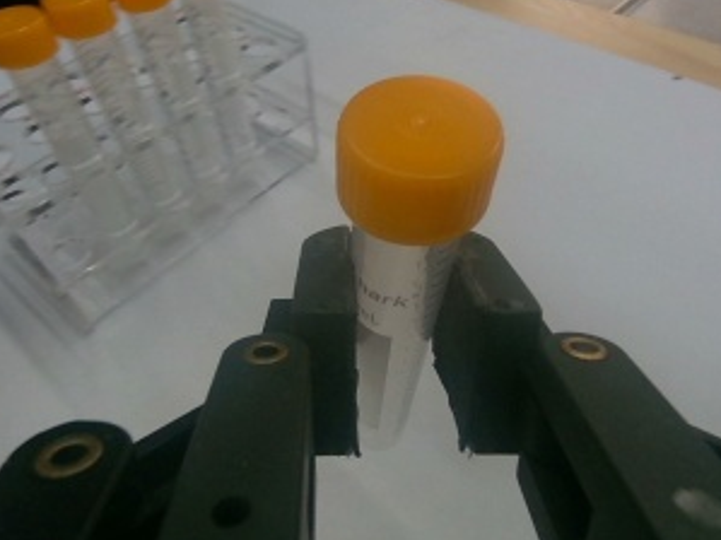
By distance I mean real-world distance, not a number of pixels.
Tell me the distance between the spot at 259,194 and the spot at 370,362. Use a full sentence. The vector from the spot at 259,194 to the spot at 370,362 has a length of 19.9 cm.
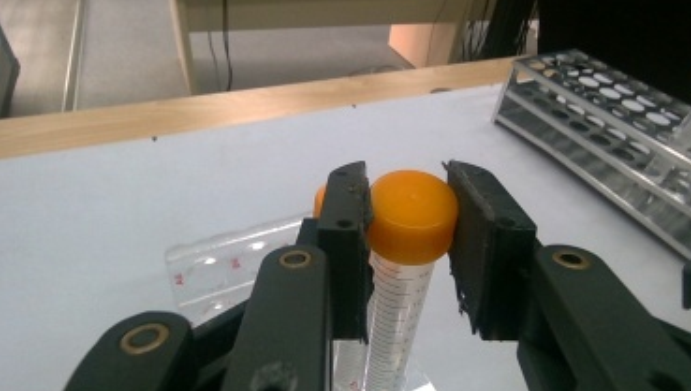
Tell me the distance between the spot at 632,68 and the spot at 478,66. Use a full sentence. The vector from the spot at 632,68 to the spot at 478,66 has a length of 73.4 cm.
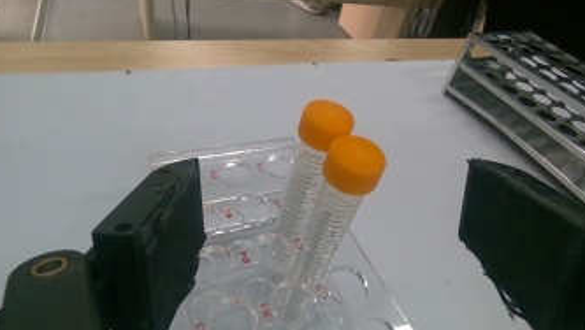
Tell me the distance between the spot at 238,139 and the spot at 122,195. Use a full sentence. The vector from the spot at 238,139 to the spot at 122,195 has a length of 10.3 cm.
